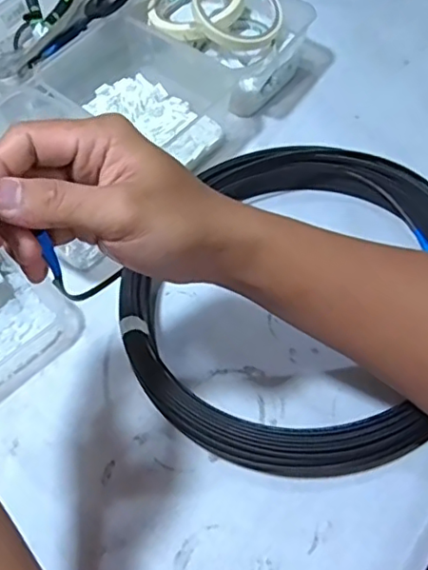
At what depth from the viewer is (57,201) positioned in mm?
266

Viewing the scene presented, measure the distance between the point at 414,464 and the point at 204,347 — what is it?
179 mm

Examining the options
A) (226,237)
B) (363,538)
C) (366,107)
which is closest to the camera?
(226,237)

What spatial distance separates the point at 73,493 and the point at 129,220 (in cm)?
24.5

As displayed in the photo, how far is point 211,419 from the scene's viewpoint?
0.409 meters

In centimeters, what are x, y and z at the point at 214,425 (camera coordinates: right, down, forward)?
(0.0, 9.8, 40.8)

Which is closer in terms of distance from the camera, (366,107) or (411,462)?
(411,462)

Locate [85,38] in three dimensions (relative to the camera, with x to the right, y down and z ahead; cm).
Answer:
(-13.3, -25.5, 61.1)

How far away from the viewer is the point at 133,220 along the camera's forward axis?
0.271 m

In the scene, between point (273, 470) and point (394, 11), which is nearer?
point (273, 470)

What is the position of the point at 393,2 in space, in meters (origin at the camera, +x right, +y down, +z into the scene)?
(0.203, -0.320, 0.655)

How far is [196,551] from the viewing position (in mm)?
395

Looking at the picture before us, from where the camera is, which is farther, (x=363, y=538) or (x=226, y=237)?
(x=363, y=538)

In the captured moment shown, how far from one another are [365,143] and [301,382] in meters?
0.259

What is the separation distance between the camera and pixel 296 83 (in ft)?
2.043

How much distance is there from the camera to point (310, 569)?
14.80 inches

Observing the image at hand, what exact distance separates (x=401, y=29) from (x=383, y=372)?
1.492ft

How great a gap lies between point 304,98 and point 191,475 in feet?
1.316

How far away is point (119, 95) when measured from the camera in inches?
24.18

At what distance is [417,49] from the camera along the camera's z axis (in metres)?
0.618

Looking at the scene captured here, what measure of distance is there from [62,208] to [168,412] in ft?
0.676

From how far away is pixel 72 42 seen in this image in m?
0.615

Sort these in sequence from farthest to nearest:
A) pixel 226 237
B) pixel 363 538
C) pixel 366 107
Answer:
1. pixel 366 107
2. pixel 363 538
3. pixel 226 237
